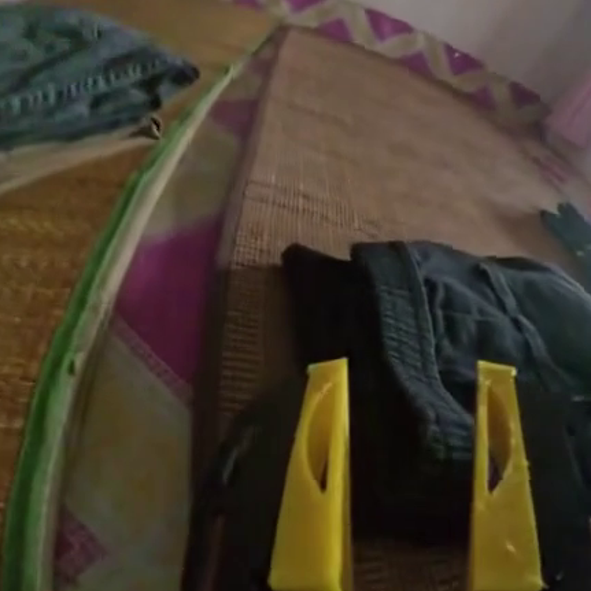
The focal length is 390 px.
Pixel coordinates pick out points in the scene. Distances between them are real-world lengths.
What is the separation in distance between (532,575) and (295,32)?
198.9 cm

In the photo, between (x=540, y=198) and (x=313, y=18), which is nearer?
(x=540, y=198)

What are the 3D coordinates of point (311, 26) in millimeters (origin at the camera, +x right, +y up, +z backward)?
(-11, 1415, -1858)

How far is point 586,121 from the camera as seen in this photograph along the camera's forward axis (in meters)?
1.696

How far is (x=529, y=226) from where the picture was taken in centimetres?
79.3

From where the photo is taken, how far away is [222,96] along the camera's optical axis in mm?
747

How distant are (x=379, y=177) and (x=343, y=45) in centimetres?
145.8

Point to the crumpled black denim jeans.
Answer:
(520, 365)

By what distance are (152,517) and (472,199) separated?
0.793 m

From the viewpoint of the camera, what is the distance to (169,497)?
0.243 m

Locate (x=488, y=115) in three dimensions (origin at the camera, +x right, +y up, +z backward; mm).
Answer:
(933, 984, -1783)

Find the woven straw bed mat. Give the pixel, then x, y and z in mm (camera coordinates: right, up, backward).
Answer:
(369, 140), at (139, 330, -795)

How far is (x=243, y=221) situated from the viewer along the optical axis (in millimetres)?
451

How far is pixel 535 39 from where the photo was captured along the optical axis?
1755 mm

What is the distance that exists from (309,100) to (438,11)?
158.3 centimetres

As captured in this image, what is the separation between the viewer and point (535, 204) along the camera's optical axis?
3.099 feet

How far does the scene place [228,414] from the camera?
0.926 feet

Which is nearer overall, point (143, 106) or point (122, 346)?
point (122, 346)

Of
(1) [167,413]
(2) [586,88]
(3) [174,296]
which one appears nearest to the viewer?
(1) [167,413]
